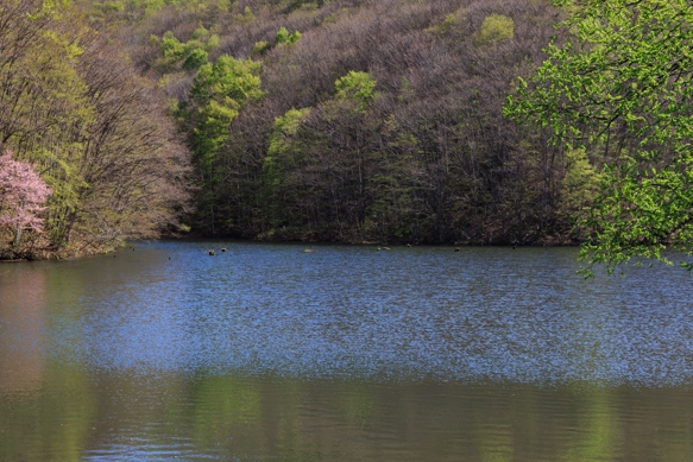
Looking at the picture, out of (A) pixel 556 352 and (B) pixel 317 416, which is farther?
(A) pixel 556 352

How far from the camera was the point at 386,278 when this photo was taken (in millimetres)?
40373

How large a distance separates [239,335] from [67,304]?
838 centimetres

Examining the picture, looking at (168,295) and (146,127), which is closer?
(168,295)

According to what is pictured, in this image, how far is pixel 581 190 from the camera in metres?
65.3

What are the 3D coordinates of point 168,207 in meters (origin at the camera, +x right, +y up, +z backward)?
(-12.89, 1.72, -68.08)

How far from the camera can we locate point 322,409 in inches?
605

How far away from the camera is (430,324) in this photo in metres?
25.7

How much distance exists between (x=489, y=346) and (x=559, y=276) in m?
18.9

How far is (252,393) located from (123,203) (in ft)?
133

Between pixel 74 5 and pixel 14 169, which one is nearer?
pixel 14 169

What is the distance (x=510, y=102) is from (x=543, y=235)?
173ft

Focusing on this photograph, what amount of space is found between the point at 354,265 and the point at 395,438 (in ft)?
117

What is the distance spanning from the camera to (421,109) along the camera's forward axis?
243ft

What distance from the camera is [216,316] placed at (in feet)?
89.9

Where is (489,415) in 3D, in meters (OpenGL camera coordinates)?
(2.19, -2.86, -15.04)

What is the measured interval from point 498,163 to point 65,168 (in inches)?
1359

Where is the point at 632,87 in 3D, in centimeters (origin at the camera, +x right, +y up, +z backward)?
(412, 208, -1428)

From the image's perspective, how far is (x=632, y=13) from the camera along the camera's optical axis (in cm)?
1619

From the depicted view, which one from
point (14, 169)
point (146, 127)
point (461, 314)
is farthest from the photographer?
point (146, 127)

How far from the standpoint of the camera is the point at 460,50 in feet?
264

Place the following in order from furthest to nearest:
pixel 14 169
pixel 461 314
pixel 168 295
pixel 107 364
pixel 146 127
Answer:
pixel 146 127 → pixel 14 169 → pixel 168 295 → pixel 461 314 → pixel 107 364

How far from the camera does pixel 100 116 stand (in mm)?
53640
